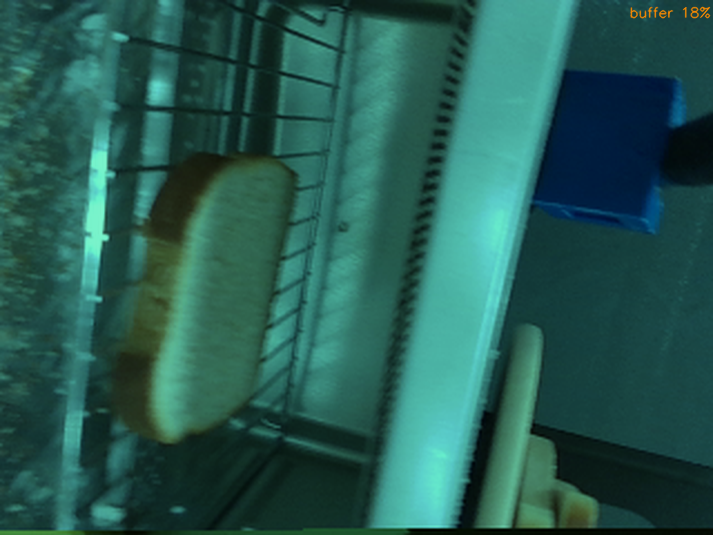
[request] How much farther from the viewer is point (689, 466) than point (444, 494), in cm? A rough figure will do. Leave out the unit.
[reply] 16
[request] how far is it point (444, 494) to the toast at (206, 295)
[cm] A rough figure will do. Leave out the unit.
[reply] 10
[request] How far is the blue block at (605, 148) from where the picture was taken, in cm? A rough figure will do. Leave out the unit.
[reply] 24
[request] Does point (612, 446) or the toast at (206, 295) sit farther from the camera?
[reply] point (612, 446)
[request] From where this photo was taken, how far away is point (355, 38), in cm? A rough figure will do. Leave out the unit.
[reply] 38
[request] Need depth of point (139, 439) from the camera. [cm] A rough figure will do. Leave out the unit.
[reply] 33
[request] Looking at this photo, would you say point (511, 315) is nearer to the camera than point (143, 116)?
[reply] No.
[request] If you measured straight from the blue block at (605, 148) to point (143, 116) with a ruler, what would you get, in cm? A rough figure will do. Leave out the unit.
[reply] 19
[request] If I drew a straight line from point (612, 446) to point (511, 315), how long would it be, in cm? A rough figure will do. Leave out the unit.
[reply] 16
